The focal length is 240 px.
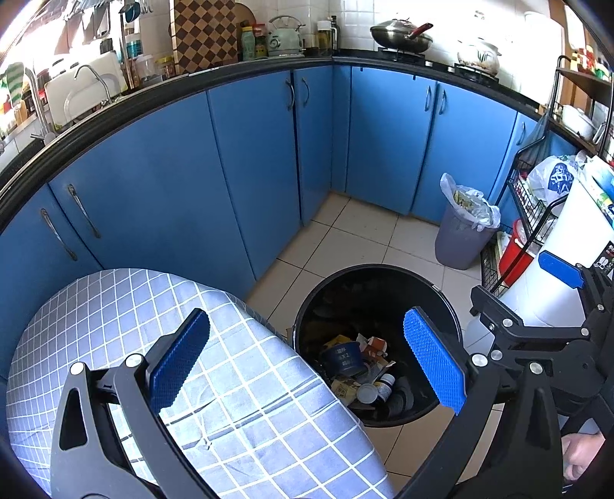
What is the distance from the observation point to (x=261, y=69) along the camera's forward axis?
0.509 metres

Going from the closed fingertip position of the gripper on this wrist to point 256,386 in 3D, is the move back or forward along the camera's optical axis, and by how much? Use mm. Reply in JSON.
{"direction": "forward", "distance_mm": 29}

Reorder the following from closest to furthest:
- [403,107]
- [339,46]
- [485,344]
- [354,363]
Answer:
[354,363] < [485,344] < [403,107] < [339,46]

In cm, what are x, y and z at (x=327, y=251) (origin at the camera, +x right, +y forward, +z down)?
(9.7, 106.7, 1.5)

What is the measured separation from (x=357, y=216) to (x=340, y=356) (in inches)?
36.38

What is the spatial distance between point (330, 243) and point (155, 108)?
90.6cm

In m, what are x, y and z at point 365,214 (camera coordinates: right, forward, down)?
(0.318, 1.241, -0.180)

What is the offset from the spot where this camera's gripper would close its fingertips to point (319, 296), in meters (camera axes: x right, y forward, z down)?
(0.018, 0.175, 0.029)

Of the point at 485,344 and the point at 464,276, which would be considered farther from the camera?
the point at 464,276

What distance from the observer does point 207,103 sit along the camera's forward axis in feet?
1.380

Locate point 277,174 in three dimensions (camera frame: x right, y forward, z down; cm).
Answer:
(-10.0, 78.5, -25.1)

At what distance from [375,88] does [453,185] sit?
527 mm

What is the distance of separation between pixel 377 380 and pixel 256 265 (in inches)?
23.52

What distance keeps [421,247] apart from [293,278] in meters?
0.638

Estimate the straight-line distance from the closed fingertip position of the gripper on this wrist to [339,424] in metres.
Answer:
0.098

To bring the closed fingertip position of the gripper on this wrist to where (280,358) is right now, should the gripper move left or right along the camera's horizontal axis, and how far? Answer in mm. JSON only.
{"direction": "left", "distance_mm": 20}

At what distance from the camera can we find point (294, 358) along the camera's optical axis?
0.177 m

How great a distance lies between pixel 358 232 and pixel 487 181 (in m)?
0.697

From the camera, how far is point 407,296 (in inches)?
13.36

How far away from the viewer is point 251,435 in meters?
0.132

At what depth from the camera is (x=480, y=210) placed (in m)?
0.772

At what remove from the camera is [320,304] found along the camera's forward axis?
31.6 cm

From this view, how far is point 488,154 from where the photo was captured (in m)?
0.744

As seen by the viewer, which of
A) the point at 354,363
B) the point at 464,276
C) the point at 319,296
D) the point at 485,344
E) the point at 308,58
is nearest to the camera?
the point at 319,296

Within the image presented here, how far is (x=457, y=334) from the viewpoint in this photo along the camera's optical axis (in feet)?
0.815

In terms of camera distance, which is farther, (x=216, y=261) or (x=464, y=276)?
(x=464, y=276)

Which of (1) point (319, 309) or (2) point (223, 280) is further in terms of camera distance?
(2) point (223, 280)
